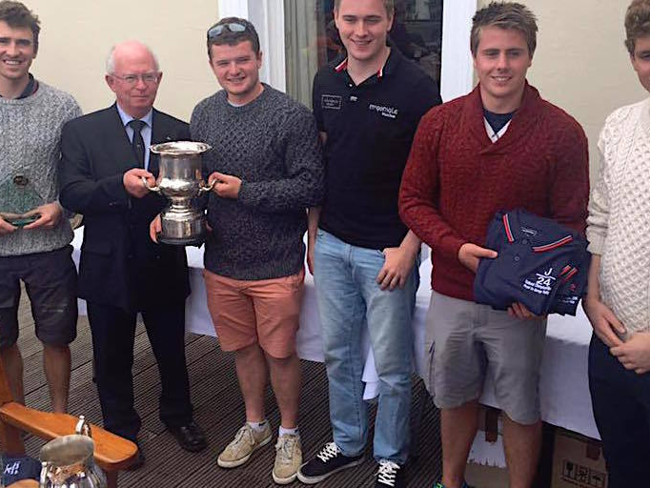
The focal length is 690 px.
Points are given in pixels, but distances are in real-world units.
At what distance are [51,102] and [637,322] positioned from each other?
2.21 meters

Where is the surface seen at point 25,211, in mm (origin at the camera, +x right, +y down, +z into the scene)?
(-1141, -126, 2650)

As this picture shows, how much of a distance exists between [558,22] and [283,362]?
192 cm

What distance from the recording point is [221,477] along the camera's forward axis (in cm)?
287

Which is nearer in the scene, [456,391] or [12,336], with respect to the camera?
[456,391]

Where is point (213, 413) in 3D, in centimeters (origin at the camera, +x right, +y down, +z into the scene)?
(-53, 81, 336)

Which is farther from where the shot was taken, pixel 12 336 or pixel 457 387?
pixel 12 336

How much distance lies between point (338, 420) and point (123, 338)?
931 millimetres

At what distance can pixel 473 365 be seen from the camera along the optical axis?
7.33 ft

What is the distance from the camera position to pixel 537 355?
85.2 inches

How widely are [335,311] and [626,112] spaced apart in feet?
3.94

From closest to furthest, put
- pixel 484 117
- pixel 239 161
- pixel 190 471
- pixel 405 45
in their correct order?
pixel 484 117
pixel 239 161
pixel 190 471
pixel 405 45

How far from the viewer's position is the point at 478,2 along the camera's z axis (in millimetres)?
3209

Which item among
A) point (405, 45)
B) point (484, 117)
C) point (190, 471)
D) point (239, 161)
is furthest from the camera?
point (405, 45)

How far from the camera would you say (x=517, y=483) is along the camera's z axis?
2361 mm

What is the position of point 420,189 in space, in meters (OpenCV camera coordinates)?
(0.30, -0.17, 2.16)

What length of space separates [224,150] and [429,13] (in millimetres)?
1659

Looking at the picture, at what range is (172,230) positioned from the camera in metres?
2.38

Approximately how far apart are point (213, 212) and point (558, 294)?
130 cm

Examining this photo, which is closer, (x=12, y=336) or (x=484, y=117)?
(x=484, y=117)

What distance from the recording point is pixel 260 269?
2.57 m

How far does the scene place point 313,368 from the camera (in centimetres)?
383

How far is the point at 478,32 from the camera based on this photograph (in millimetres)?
1981
